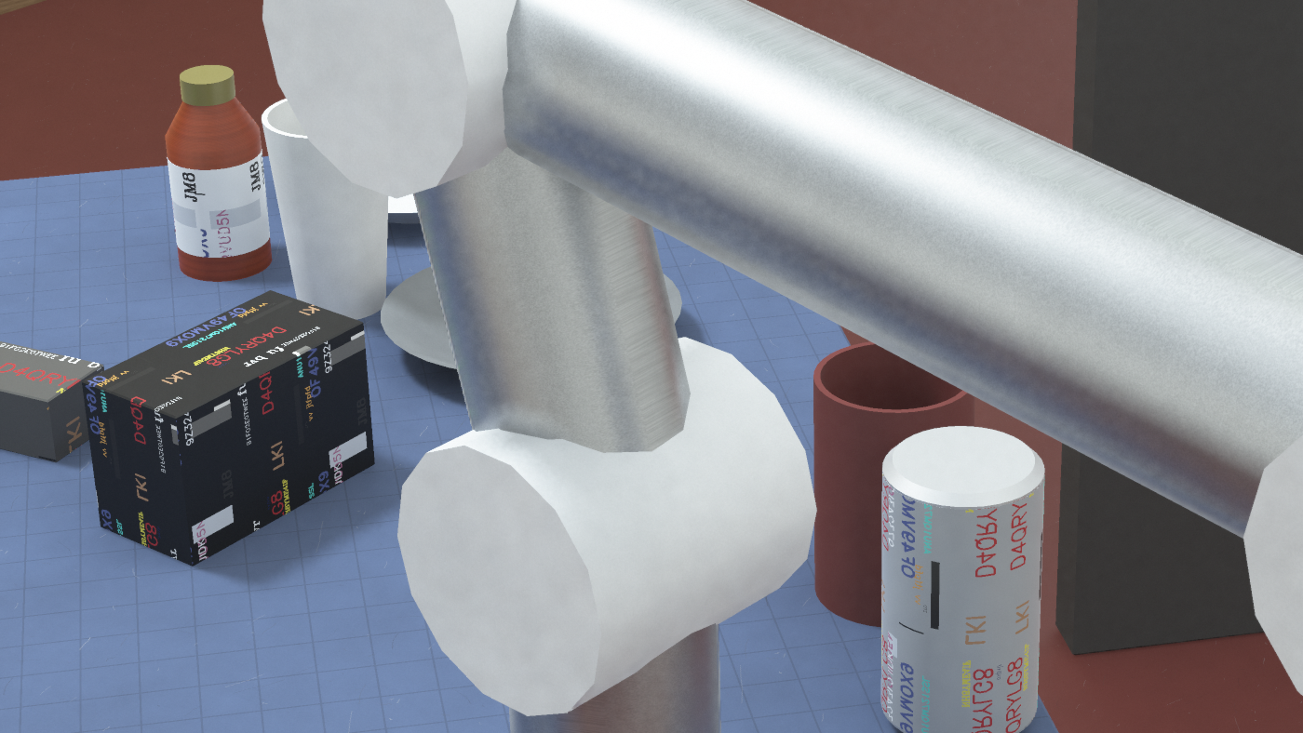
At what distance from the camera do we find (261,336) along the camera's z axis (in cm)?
143.4

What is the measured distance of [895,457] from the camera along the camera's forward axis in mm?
1216

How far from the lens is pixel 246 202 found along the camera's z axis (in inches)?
65.73

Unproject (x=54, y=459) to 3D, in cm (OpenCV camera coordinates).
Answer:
(-30.0, 4.6, 149.2)

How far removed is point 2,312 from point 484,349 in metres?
0.726

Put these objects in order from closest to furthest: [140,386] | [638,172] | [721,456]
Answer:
[638,172] → [721,456] → [140,386]

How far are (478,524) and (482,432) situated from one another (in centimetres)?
3.2

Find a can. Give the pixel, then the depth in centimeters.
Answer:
[961, 581], 120.0 centimeters

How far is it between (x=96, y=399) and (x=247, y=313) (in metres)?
0.098

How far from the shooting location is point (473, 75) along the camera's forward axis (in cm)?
93.1

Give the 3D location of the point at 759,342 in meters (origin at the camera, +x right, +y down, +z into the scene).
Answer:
(0.058, -0.013, 1.592)

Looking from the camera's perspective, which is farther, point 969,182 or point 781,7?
point 781,7

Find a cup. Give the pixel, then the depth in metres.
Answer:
(327,222), 1.599 metres

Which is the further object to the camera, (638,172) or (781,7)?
(781,7)

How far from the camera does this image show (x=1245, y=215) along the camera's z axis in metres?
2.691

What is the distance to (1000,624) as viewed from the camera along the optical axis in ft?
3.977

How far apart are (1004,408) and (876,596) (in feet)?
1.566

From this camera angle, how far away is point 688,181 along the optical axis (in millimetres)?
898

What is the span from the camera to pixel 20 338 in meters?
1.625
